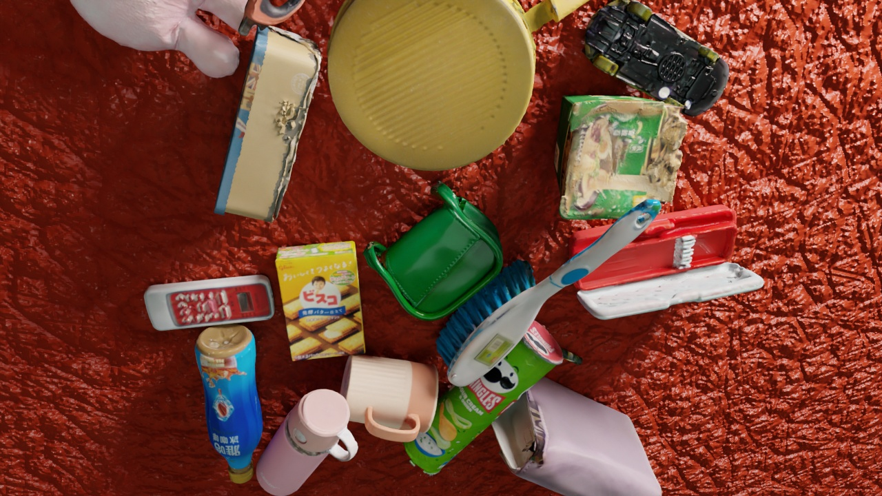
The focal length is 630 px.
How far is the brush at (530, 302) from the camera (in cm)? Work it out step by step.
Edges: (448, 380), (646, 200)
Actual size across the view ≈ 28.6 cm
Apparent size = √((646 − 448)² + (380 − 200)²) = 268 px
Depth = focal length × actual size ÷ apparent size = 630 × 28.6 ÷ 268 = 67.2 cm
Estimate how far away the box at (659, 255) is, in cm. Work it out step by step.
Edges: (586, 310), (758, 274)
Actual size across the view ≈ 20.1 cm
Apparent size = √((758 − 586)² + (310 − 274)²) = 176 px
Depth = focal length × actual size ÷ apparent size = 630 × 20.1 ÷ 176 = 71.9 cm
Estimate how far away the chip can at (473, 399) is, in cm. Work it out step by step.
Edges: (410, 461), (551, 335)
Actual size across the view ≈ 23.5 cm
Apparent size = √((551 − 410)² + (461 − 335)²) = 189 px
Depth = focal length × actual size ÷ apparent size = 630 × 23.5 ÷ 189 = 78.3 cm
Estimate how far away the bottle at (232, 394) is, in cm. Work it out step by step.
Edges: (221, 325), (244, 482)
Actual size across the view ≈ 19.0 cm
Apparent size = √((244 − 221)² + (482 − 325)²) = 159 px
Depth = focal length × actual size ÷ apparent size = 630 × 19.0 ÷ 159 = 75.3 cm
